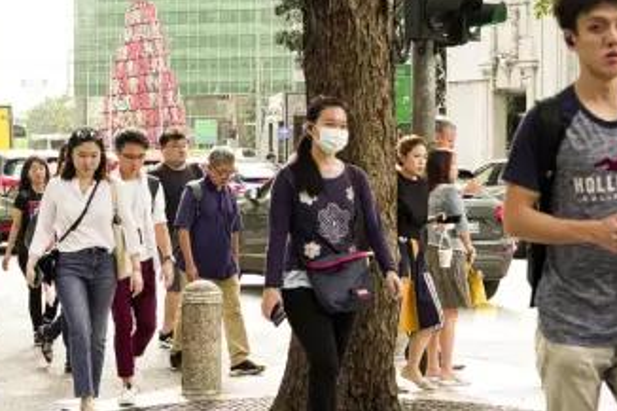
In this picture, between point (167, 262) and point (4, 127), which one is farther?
point (4, 127)

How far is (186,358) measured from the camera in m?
13.3

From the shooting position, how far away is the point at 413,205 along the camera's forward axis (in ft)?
44.0

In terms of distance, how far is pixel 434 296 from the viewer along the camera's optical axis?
13400 millimetres

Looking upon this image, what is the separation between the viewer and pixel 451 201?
1399cm

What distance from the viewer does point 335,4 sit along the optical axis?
36.5 ft

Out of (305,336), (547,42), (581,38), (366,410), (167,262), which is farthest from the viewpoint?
(547,42)

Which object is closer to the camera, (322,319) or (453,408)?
(322,319)

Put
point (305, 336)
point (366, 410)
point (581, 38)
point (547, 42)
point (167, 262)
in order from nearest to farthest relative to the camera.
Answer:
1. point (581, 38)
2. point (305, 336)
3. point (366, 410)
4. point (167, 262)
5. point (547, 42)

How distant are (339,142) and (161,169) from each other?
7.96m

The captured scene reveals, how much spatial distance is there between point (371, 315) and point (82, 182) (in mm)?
1955

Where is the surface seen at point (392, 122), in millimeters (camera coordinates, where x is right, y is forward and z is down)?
(477, 11341, -471)

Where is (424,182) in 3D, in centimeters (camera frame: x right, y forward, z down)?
(79, 1358, -15)

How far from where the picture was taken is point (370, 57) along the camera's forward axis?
1116 centimetres

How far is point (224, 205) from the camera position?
1518 cm

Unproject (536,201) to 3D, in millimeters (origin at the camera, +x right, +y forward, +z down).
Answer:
(635, 5581, -11)

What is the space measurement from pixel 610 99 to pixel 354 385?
5724 millimetres

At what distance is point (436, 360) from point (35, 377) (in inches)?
125

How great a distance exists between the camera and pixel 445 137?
1467cm

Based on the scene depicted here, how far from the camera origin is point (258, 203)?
23.5 metres

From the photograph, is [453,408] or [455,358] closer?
[453,408]

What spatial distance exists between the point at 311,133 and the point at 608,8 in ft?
13.1

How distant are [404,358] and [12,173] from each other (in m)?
19.0
